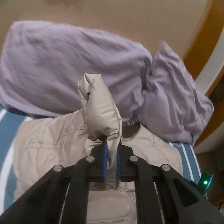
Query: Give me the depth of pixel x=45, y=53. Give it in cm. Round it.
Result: 23 centimetres
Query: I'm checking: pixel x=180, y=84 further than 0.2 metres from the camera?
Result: Yes
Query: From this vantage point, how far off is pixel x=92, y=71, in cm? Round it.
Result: 29 centimetres
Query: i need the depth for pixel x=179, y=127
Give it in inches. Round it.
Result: 17 inches
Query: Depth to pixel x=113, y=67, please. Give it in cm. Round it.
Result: 29 centimetres
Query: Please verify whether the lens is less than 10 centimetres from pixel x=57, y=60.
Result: No
